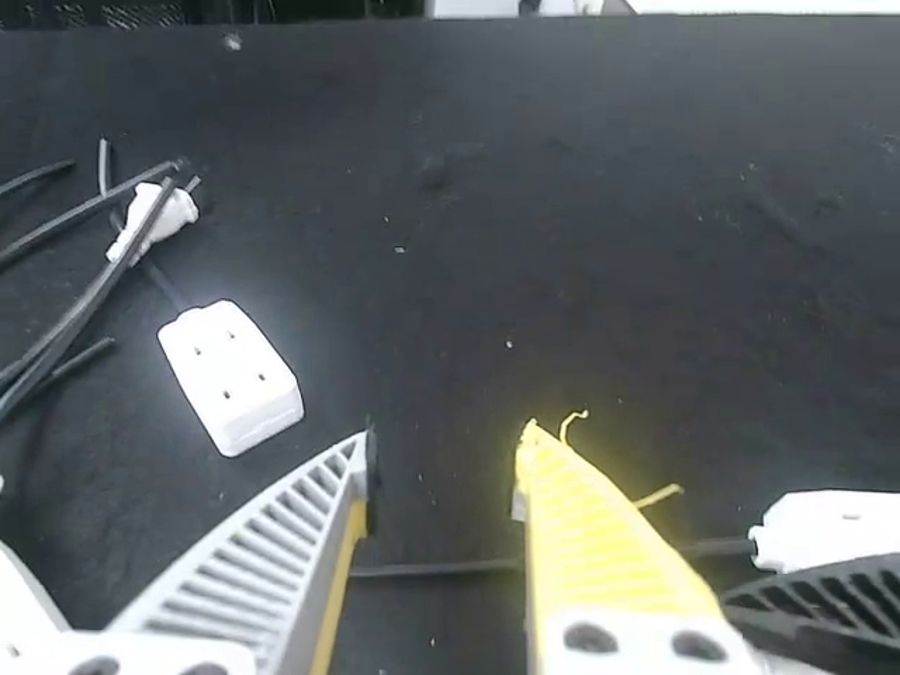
The white outlet socket is approximately 3.2 cm in width.
